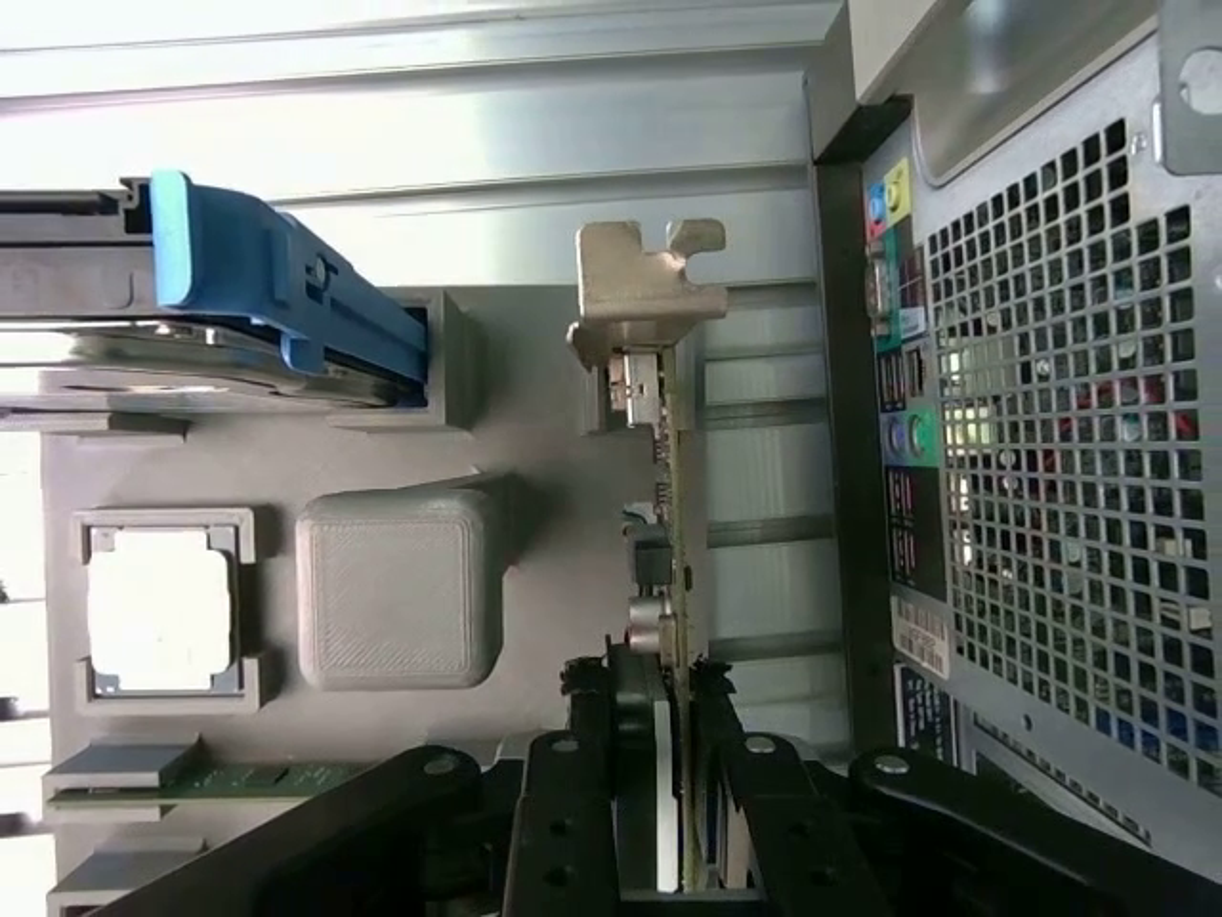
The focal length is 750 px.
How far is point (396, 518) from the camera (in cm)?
10.9
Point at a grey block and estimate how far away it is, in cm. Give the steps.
Location: (401, 568)
Endpoints: (298, 589), (500, 582)
Size in pixels = √((500 - 298)² + (589 - 582)²) = 202 px
Real size ≈ 2.9 cm
Depth = focal length × real size / size in pixels = 750 × 2.9 / 202 = 10.8 cm
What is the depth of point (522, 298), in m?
0.246
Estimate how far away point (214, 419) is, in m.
0.245
